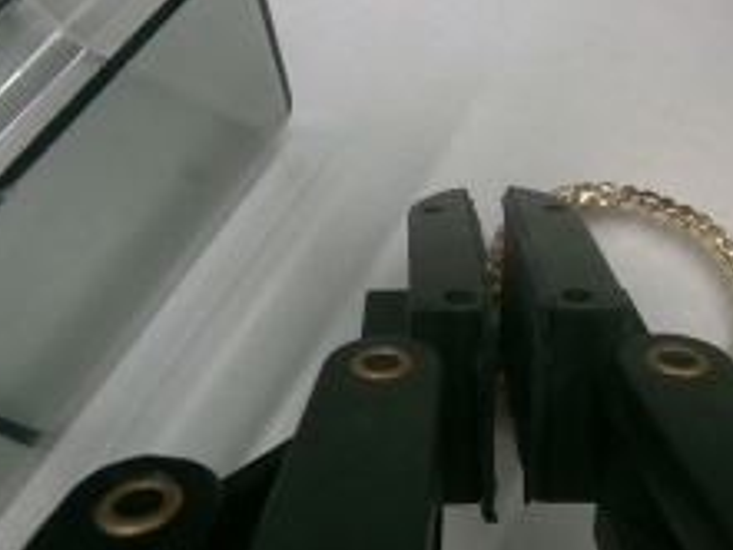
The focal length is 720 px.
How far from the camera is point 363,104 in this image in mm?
131

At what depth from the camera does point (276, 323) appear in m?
0.114

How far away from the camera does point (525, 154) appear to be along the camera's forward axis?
0.122 meters

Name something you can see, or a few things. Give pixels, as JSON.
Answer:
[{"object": "gold ring", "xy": [661, 270]}]

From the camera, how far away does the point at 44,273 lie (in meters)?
0.086

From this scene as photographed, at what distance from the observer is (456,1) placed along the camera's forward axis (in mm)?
139

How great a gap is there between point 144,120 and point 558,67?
0.251 ft

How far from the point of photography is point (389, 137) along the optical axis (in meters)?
0.127

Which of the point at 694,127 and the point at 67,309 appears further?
the point at 694,127

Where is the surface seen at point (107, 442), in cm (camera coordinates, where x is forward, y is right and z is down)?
(10.9, -3.7, 2.5)

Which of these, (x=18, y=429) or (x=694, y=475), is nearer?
(x=694, y=475)

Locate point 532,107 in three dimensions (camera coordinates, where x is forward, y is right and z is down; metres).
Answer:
(0.126, 0.030, -0.030)

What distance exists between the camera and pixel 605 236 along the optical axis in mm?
110

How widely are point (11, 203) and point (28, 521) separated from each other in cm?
5.3

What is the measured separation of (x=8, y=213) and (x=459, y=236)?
0.159ft

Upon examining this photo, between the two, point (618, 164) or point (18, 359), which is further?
point (618, 164)

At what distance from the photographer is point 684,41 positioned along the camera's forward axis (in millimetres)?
129

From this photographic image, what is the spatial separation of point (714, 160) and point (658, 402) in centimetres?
7.3
